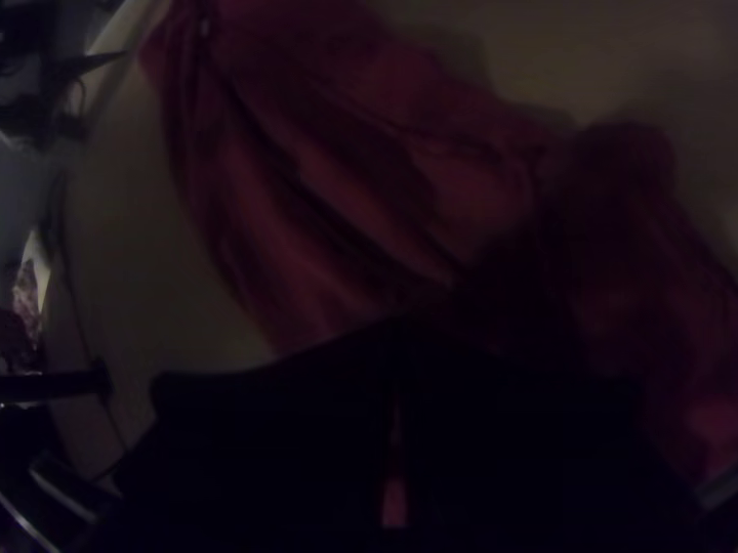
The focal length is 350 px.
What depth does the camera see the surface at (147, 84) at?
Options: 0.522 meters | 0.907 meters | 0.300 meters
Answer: 0.300 meters
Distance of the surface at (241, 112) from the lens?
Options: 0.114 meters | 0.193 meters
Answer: 0.193 meters
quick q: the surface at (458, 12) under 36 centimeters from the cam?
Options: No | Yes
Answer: Yes
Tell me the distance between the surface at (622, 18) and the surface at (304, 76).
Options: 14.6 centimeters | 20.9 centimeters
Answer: 20.9 centimeters
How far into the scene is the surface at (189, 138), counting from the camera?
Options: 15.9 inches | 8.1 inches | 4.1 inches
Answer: 8.1 inches
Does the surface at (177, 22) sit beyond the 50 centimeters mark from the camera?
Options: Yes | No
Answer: No
